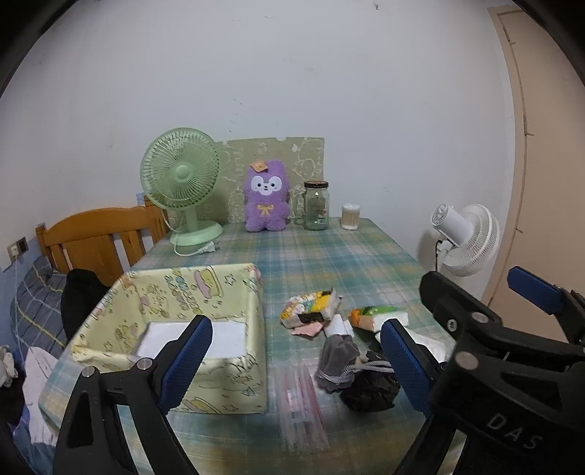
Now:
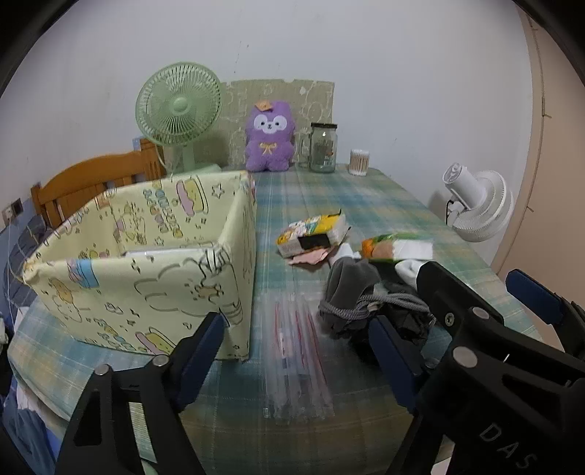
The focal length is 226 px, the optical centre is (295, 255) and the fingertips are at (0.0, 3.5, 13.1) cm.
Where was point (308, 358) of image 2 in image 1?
[309, 410]
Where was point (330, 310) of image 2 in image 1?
[324, 377]
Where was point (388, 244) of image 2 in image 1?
[369, 319]
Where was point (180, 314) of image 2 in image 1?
[220, 390]
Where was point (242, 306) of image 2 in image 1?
[262, 382]
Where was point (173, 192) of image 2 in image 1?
[192, 279]
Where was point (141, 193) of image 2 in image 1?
[163, 278]
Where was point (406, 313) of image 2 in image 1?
[380, 375]
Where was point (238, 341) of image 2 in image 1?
[260, 402]
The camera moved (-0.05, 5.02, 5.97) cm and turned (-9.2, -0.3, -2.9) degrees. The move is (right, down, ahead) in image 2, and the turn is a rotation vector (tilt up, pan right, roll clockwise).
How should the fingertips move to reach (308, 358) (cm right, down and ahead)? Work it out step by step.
Match in image 1: (309, 410)
Lens distortion: too large to triangulate
Estimated depth ≈ 15.8 cm
Right of the camera ≈ 1.0 cm
Down from the camera ≈ 7.8 cm
Offset = (right, down, depth) − fingertips = (1.0, 7.8, 15.8) − (0.0, 3.5, 13.1) = (1.0, 4.3, 2.7) cm
Would the fingertips close on that exact spot? no
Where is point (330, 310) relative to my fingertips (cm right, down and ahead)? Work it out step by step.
Match in image 1: (324, 377)
Lens distortion: too large to triangulate
Estimated depth ≈ 15.7 cm
Right of the camera ≈ 2.5 cm
Down from the camera ≈ 4.0 cm
Offset = (right, down, depth) − fingertips = (2.5, 4.0, 15.7) − (0.0, 3.5, 13.1) = (2.5, 0.5, 2.6) cm
Would the fingertips close on that exact spot? no
